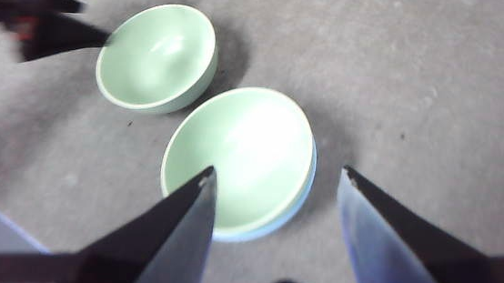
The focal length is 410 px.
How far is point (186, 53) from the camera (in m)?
0.499
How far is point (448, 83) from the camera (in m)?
0.412
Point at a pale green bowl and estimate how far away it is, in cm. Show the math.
Pixel: (157, 65)
Edge pixels: (98, 58), (216, 58)
Size in the image = 216 - 98 = 118 px
Real size ~ 13.3 cm
Depth = focal length * real size / size in the image = 410 * 13.3 / 118 = 46.2 cm
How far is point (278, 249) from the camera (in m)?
0.374
